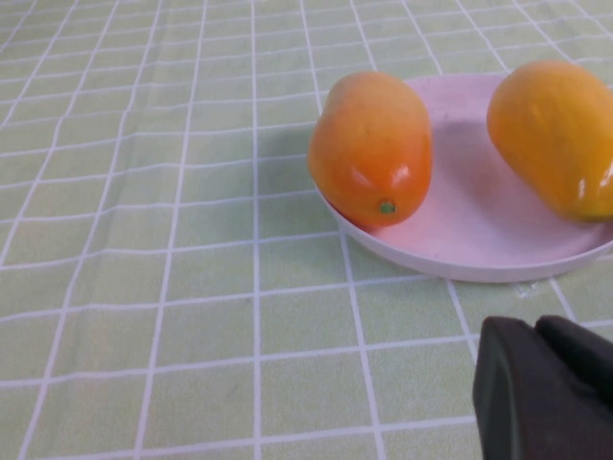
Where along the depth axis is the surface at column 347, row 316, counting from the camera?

27.8 centimeters

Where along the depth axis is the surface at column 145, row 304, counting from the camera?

29.5 centimeters

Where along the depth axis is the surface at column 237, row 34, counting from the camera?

53.5 centimeters

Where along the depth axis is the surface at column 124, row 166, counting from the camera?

39.0 centimeters

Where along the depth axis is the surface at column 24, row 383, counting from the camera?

26.5 centimeters

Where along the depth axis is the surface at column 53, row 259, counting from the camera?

32.6 centimeters

